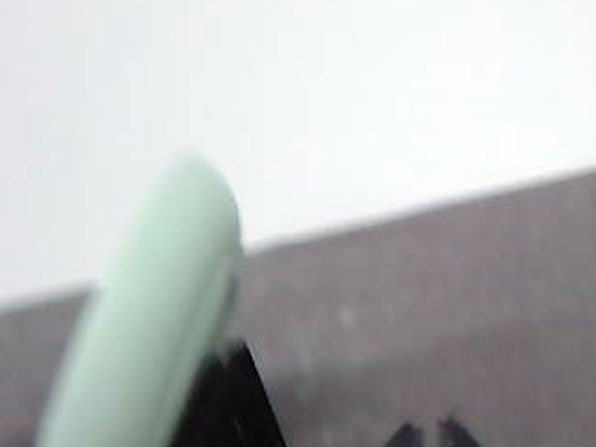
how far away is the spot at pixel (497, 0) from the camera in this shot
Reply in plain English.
The depth at the spot at pixel (497, 0) is 68.6 centimetres.
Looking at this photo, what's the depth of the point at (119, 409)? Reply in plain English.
In camera coordinates, the point at (119, 409) has a depth of 27.7 centimetres.
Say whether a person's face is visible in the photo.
No, no face is visible.
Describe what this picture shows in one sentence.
A blurry close-up shows a smooth, rounded pale green object beside a dark piece at the bottom, against a greyish-brown surface and a bright white area above.
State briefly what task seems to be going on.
Possibly handling a pale green object
